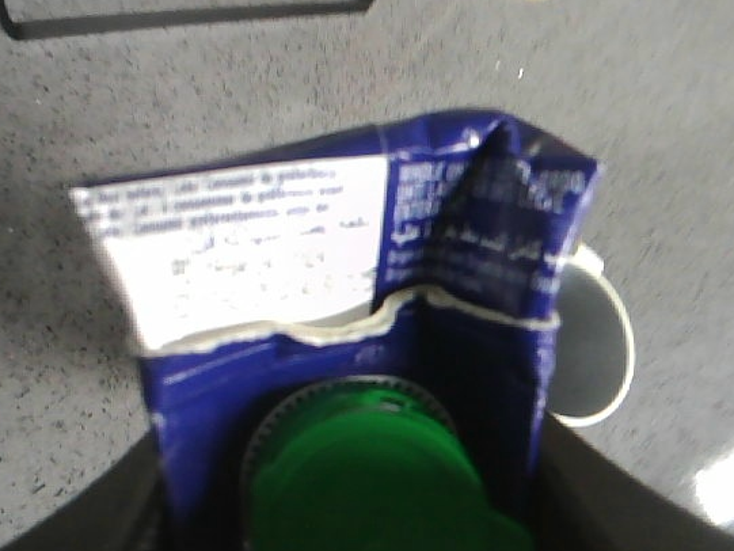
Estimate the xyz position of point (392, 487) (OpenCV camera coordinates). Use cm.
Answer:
(0.3, 2.5, 7.9)

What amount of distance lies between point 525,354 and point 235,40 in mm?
384

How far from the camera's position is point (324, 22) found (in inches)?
17.59

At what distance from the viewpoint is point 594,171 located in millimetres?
74

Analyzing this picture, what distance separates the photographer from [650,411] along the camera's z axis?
0.454m

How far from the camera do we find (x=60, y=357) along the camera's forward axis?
1.072 ft

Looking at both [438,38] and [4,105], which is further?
[438,38]

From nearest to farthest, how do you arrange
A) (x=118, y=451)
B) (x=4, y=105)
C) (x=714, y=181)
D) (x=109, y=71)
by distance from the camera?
(x=118, y=451) < (x=4, y=105) < (x=109, y=71) < (x=714, y=181)

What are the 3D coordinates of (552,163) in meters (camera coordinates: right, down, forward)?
(0.021, -0.013, 0.076)

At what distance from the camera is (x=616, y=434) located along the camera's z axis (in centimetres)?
43.9

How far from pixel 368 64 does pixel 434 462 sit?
0.409 metres

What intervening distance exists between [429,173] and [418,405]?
30mm

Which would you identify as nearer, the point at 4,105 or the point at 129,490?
the point at 129,490

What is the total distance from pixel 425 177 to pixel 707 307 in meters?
0.487

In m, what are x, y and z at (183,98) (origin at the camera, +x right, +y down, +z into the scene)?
(-0.108, -0.105, 0.391)

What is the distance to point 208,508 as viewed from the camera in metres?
0.087

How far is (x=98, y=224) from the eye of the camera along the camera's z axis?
0.216 ft

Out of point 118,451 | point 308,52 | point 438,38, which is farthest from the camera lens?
point 438,38

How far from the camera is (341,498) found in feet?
0.256

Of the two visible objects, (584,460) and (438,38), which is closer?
(584,460)

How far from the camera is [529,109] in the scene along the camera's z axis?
0.493 meters

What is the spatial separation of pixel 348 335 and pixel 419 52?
42.2cm

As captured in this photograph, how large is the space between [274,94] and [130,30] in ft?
0.295
